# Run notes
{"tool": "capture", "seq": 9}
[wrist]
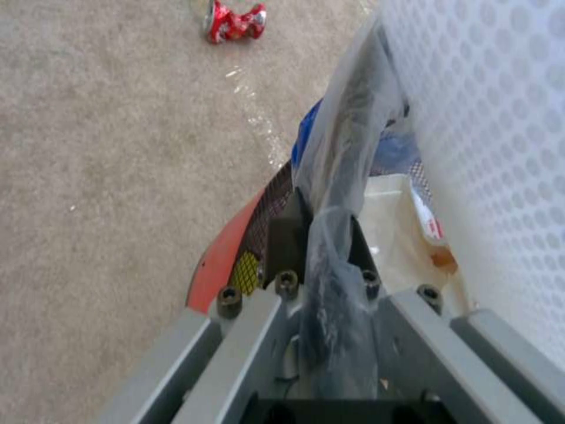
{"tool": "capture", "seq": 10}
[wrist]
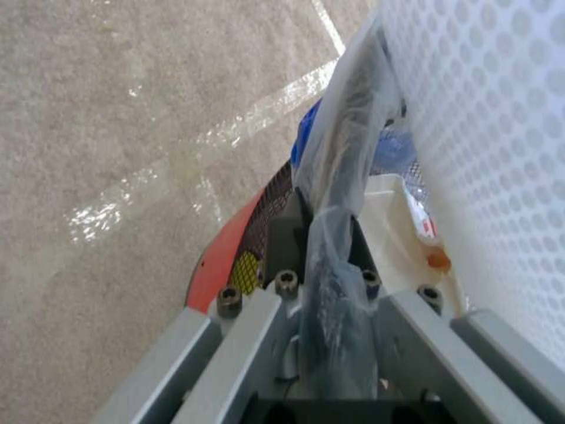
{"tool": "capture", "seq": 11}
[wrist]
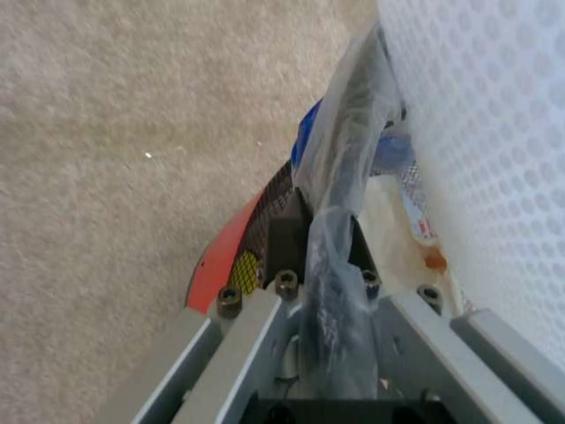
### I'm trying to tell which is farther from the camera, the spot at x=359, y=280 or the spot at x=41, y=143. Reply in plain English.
Looks like the spot at x=41, y=143.

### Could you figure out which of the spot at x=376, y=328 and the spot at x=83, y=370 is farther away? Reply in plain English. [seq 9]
The spot at x=83, y=370 is the more distant one.

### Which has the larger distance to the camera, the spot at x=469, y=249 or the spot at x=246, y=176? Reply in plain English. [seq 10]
The spot at x=246, y=176 is the more distant one.

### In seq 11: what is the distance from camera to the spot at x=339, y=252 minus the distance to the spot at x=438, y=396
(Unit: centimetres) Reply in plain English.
by 3.5 cm

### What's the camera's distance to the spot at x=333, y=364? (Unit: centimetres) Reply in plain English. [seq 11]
8.7 cm.

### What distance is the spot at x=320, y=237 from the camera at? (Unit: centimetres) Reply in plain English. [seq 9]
Around 10.5 cm.

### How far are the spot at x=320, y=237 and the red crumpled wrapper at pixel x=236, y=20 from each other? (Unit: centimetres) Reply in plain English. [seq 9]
55.2 cm or so.

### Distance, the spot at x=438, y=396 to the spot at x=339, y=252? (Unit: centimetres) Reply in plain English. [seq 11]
Estimated: 4.4 cm.

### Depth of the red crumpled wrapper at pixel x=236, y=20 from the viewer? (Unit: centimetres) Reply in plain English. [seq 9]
Around 56.6 cm.

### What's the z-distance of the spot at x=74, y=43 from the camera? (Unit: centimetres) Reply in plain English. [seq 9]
It's about 45.4 cm away.

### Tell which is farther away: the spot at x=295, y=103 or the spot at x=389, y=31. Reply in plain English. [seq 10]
Farther: the spot at x=295, y=103

